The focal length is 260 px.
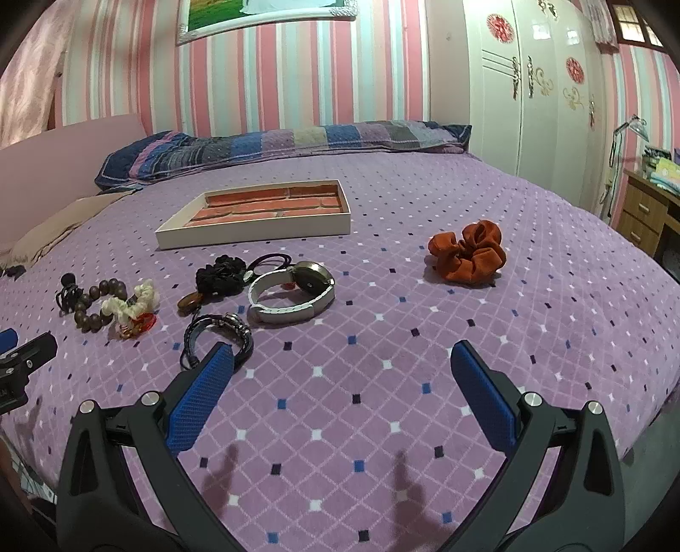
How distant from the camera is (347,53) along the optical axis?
1396mm

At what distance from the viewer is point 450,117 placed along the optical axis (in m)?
1.38

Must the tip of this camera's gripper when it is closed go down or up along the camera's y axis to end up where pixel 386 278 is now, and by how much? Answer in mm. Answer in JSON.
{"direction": "up", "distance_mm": 28}

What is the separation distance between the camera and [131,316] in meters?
0.19

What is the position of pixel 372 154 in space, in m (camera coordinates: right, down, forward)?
(0.156, -0.543, 1.141)

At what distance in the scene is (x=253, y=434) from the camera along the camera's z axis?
0.15 metres

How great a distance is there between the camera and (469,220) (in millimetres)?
433

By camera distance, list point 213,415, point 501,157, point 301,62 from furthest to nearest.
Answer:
point 301,62, point 501,157, point 213,415

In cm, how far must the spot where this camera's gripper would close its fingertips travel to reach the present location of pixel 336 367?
7.2

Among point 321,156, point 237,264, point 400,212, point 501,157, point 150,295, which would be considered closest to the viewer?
point 150,295

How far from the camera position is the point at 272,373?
0.19 metres

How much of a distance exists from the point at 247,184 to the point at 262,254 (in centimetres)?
48.6

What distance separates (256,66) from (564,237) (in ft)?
6.58

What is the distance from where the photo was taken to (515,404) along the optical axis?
0.197 ft

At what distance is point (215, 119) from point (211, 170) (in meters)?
0.80

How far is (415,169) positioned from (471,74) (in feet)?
3.01

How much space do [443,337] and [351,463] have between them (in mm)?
125

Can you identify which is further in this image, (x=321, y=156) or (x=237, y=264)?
(x=321, y=156)

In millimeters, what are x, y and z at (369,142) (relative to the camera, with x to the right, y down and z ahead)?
(151, -644, 1204)

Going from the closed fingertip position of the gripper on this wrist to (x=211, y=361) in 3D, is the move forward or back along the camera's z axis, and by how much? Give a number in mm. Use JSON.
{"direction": "back", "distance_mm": 40}

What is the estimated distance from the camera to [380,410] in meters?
0.16

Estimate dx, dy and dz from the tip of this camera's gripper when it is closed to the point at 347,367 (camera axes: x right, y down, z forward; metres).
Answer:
(0.005, 0.037, 0.061)

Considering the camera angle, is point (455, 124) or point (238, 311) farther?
point (455, 124)

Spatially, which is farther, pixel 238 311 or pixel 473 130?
pixel 473 130

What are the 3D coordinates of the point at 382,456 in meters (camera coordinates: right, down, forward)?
(0.028, 0.119, 0.136)

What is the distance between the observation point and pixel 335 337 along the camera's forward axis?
0.21 meters

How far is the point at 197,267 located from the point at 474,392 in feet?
1.12
